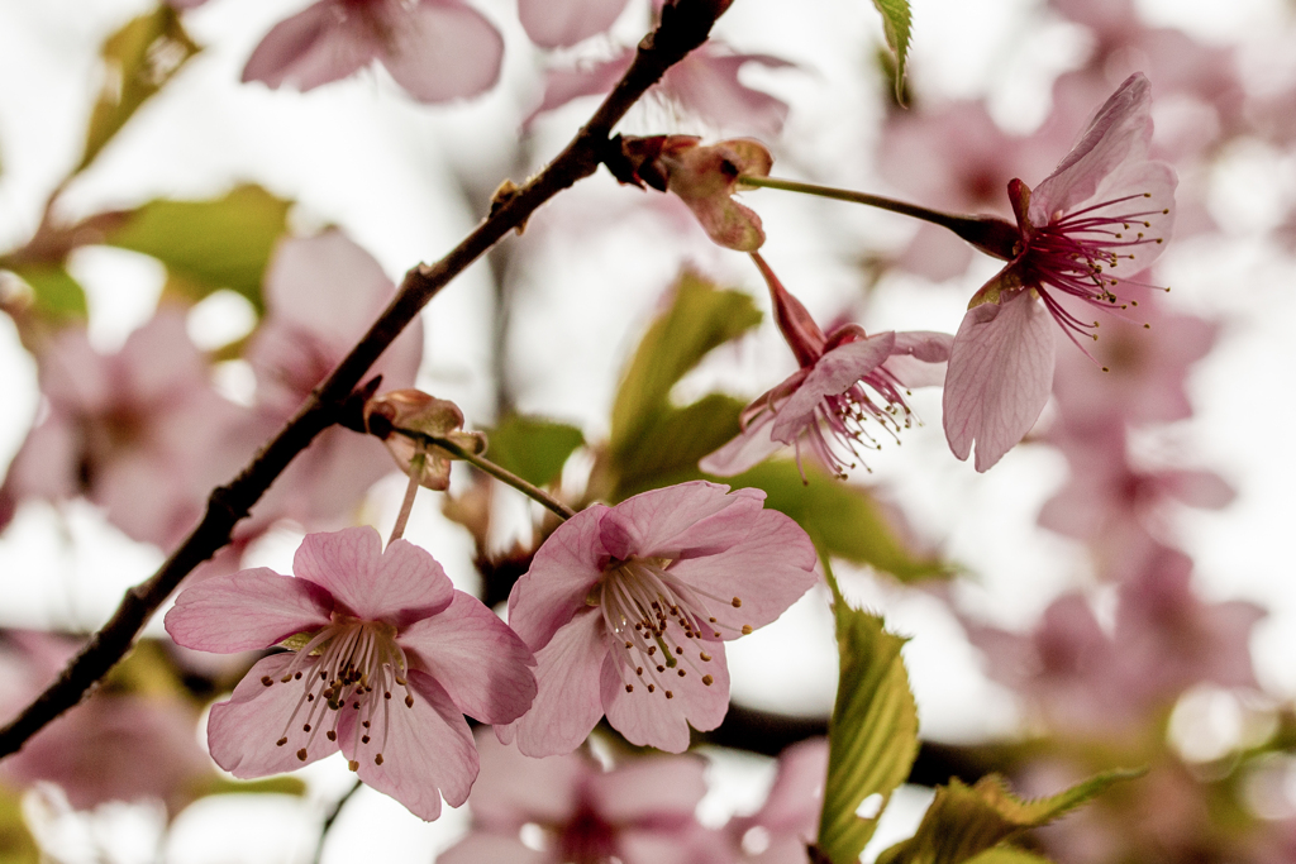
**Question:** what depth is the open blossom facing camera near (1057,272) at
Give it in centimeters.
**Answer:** Roughly 11.2 cm

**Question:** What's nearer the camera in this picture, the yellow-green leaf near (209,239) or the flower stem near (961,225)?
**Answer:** The flower stem

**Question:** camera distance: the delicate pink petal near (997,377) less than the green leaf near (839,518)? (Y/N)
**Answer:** Y

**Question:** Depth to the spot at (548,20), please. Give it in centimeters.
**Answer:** Roughly 11.8 cm

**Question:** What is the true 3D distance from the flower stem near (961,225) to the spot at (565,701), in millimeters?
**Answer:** Roughly 51 mm

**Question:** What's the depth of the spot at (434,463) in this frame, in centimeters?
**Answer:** Roughly 10.8 cm

